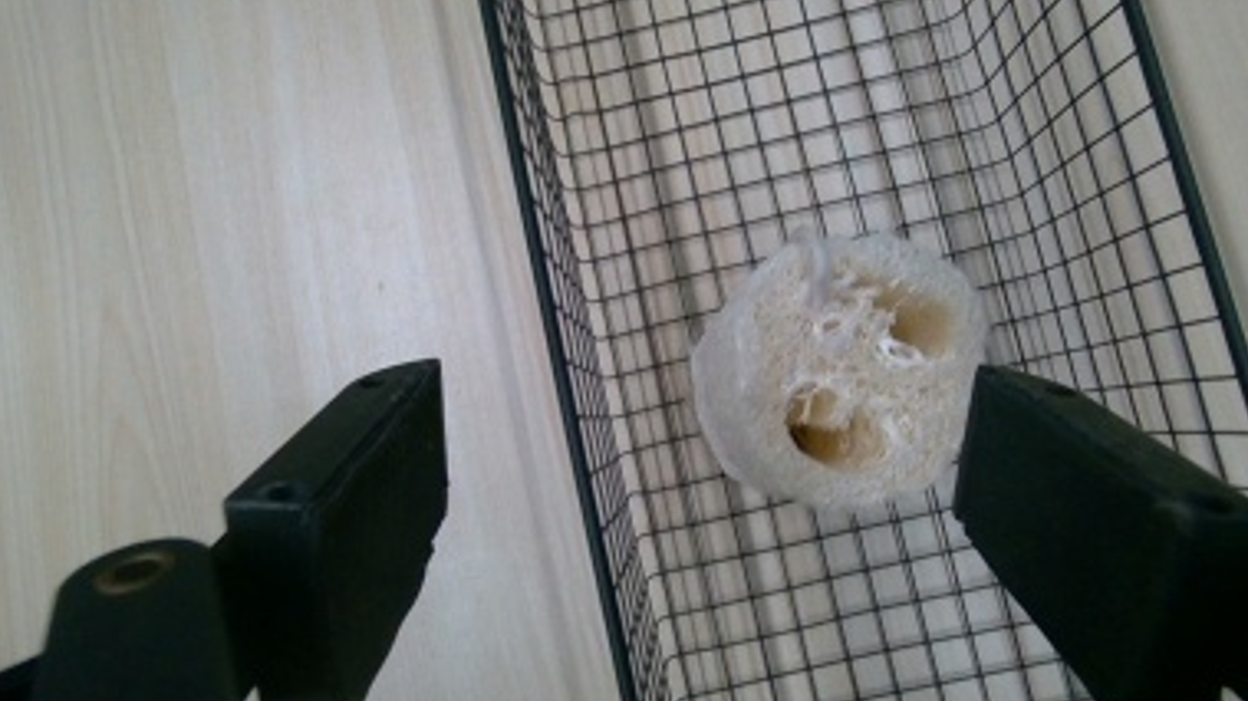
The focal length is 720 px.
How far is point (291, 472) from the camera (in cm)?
6.9
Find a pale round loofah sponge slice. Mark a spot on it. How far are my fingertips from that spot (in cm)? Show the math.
Where the fingertips would meet: at (687, 403), depth ~ 11.2 cm
Pale round loofah sponge slice: at (838, 350), depth ~ 15.3 cm
Forward = object depth - fingertip depth = 15.3 - 11.2 = 4.1 cm
Right of the fingertips ~ 3.6 cm
Down from the fingertips ~ -0.8 cm
Straight-line distance = sqrt(forward**2 + right**2 + down**2) = sqrt(4.1**2 + 3.6**2 + (-0.8)**2) = 5.5 cm
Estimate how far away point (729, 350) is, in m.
0.155
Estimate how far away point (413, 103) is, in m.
0.255
